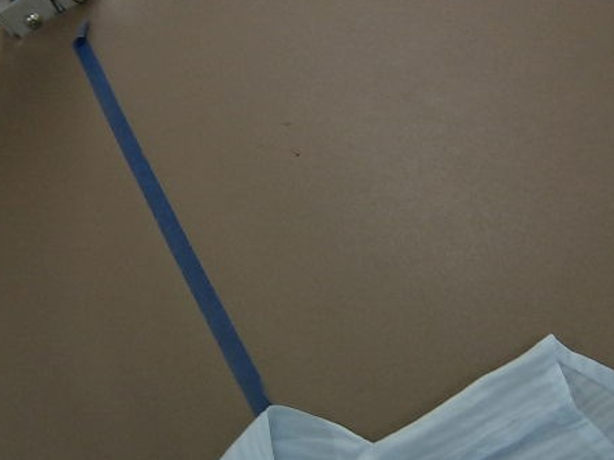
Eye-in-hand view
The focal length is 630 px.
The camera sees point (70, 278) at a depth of 0.324 m.
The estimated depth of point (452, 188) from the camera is 0.294 m.
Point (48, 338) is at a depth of 0.310 m.
